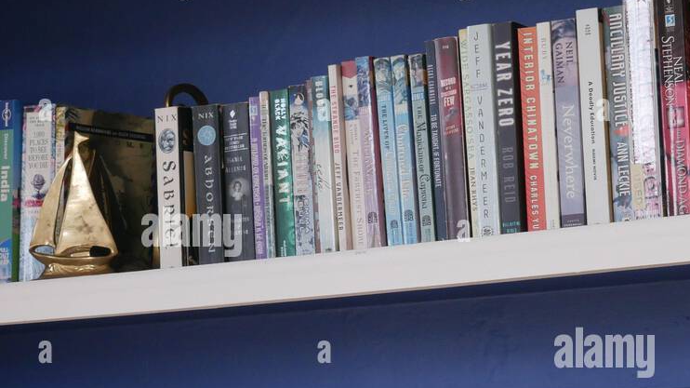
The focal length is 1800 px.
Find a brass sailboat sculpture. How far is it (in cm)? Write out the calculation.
Pixel: (77, 218)
Endpoints: (69, 274), (87, 137)
Span in pixels = √((87 − 69)² + (274 − 137)²) = 138 px
Actual span ≈ 14.4 cm
Distance = focal length × actual span / span in pixels = 1800 × 14.4 / 138 = 187.8 cm
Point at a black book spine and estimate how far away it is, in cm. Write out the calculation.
Pixel: (508, 127)
Endpoints: (503, 23), (512, 232)
Span in pixels = √((512 − 503)² + (232 − 23)²) = 209 px
Actual span ≈ 19.7 cm
Distance = focal length × actual span / span in pixels = 1800 × 19.7 / 209 = 169.7 cm
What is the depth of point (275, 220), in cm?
181.7
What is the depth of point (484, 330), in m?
1.947
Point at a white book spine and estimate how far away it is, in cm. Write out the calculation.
Pixel: (595, 116)
Endpoints: (588, 7), (600, 222)
Span in pixels = √((600 − 588)² + (222 − 7)²) = 215 px
Actual span ≈ 20.1 cm
Distance = focal length × actual span / span in pixels = 1800 × 20.1 / 215 = 168.3 cm
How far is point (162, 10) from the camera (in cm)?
209.7
